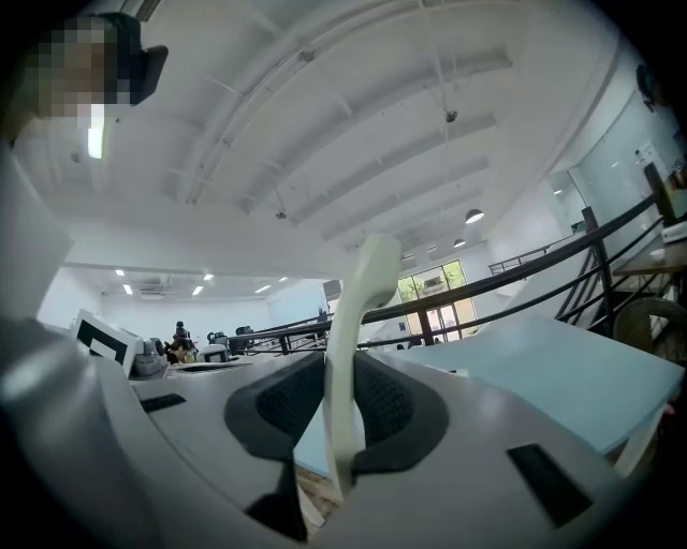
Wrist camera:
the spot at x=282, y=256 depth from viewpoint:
14.3 ft
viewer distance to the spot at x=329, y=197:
13.1 ft
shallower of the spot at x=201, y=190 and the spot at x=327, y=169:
The spot at x=201, y=190
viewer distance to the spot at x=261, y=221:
12.7 ft
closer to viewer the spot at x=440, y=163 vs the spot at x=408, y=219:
The spot at x=440, y=163
